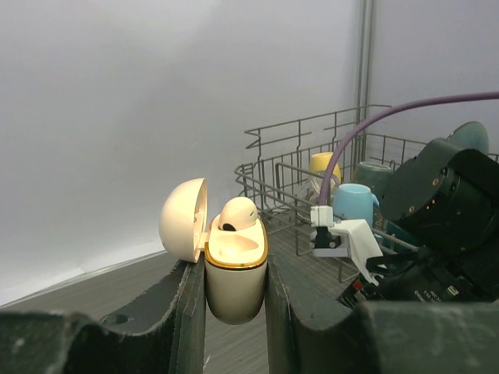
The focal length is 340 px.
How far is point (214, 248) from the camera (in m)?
0.122
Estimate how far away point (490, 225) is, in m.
0.222
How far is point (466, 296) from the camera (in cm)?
24.9
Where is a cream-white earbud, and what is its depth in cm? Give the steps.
Pixel: (238, 216)
Opposite edges: (221, 213), (257, 213)
Apparent span = 257 − 221 = 36 px
Actual span ≈ 1.5 cm
Distance from the camera = focal length × actual span / apparent span = 340 × 1.5 / 36 = 14.2 cm
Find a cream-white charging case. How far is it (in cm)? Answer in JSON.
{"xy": [236, 255], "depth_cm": 11.8}
